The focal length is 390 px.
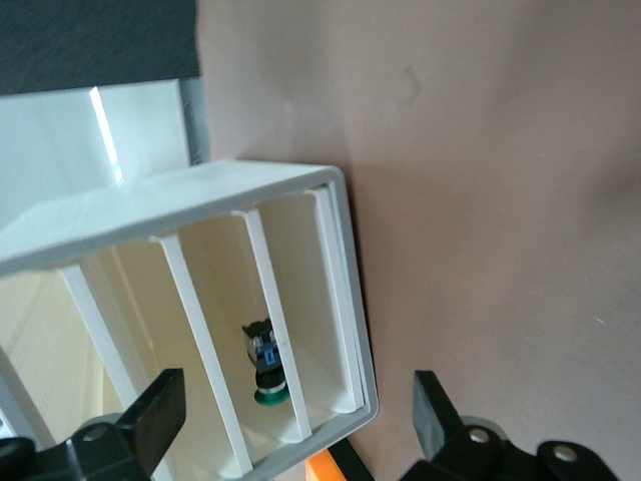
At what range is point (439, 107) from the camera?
238 millimetres

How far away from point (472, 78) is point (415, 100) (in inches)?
1.86

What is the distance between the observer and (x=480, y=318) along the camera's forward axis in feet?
0.84

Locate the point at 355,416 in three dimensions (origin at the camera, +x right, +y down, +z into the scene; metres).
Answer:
(0.034, 0.184, 0.415)

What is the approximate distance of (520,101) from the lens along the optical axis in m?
0.19

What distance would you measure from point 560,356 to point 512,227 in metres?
0.07

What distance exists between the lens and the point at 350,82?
1.014 feet

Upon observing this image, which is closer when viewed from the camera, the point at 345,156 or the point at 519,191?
the point at 519,191

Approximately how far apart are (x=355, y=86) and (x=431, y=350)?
21.9cm

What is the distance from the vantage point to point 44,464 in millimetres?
100

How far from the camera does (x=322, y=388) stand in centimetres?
44.6

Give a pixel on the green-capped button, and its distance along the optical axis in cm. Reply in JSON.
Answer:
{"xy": [267, 364], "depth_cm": 38.2}

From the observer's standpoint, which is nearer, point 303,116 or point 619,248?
point 619,248

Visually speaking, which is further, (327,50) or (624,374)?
(327,50)

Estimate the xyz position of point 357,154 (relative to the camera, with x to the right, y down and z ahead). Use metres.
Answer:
(0.028, -0.076, 0.329)

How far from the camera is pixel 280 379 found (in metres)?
0.39

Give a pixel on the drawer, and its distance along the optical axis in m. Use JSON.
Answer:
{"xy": [269, 331], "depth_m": 0.374}

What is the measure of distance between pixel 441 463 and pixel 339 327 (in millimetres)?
305

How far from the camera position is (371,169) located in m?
0.32
